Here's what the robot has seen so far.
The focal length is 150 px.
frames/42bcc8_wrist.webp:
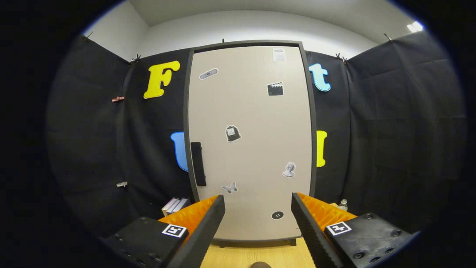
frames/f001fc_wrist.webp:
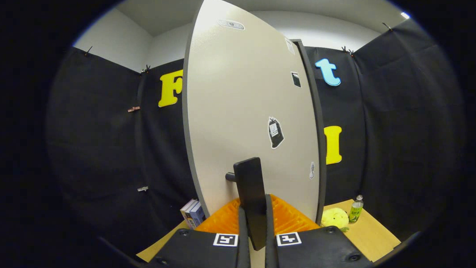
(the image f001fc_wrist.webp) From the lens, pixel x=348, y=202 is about sixty-three centimetres away.
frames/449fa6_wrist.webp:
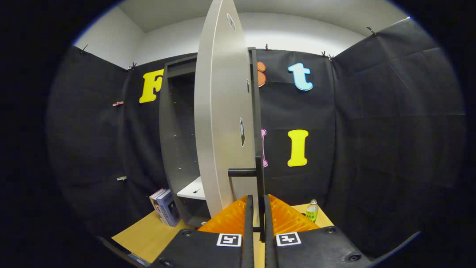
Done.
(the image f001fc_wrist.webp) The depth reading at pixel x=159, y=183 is eighty-five centimetres.
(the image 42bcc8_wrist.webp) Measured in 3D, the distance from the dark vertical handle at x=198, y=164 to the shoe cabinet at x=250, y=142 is nineteen centimetres.
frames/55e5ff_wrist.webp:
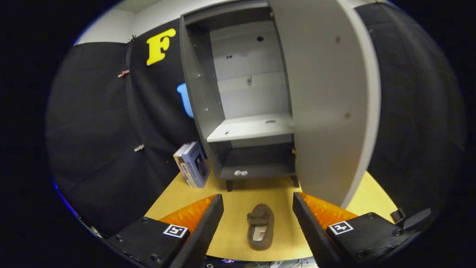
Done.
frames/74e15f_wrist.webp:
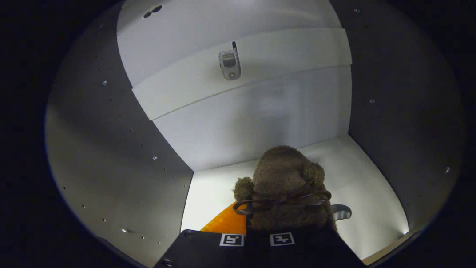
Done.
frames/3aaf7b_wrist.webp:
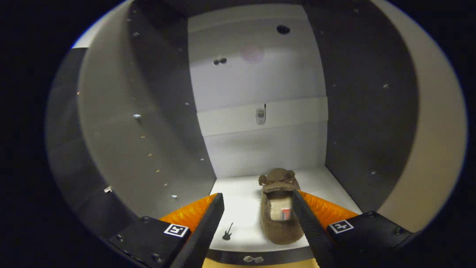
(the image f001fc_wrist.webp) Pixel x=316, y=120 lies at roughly thirty-eight centimetres from the camera.
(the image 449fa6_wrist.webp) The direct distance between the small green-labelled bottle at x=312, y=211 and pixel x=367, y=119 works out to seventy-two centimetres.
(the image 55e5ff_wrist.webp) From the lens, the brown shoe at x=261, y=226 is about forty centimetres away.
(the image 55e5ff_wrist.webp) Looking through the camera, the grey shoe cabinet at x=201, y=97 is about fifty-five centimetres away.
